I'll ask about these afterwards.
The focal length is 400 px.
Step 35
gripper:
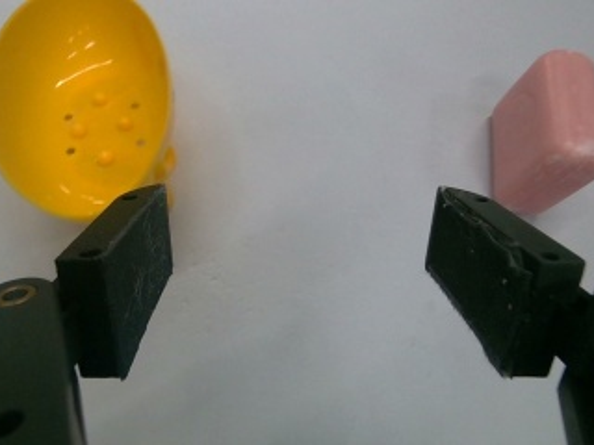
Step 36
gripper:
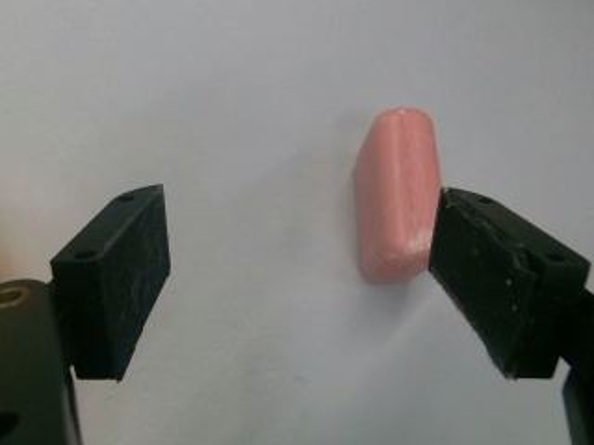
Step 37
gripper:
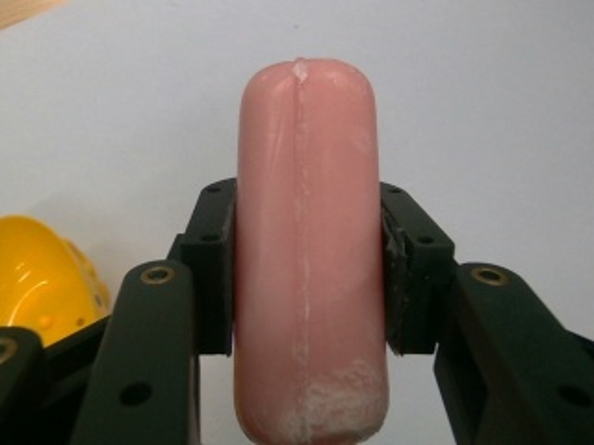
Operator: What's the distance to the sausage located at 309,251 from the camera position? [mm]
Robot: about 84 millimeters
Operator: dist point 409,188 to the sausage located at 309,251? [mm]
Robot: about 192 millimeters
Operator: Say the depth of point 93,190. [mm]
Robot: about 250 millimeters
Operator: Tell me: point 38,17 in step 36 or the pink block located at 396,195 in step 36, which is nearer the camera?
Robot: the pink block located at 396,195 in step 36
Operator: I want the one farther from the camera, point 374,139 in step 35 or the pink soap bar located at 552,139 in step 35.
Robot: point 374,139 in step 35
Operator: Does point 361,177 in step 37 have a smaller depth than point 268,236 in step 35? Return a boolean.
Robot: true
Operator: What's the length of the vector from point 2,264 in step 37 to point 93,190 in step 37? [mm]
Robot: about 77 millimeters
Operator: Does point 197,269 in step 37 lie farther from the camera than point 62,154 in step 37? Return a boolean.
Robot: false
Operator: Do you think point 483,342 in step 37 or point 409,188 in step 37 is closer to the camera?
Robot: point 483,342 in step 37
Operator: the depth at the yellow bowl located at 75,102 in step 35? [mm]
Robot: about 193 millimeters
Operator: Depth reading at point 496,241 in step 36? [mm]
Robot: about 84 millimeters
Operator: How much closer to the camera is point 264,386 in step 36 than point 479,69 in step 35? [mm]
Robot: 85 millimeters
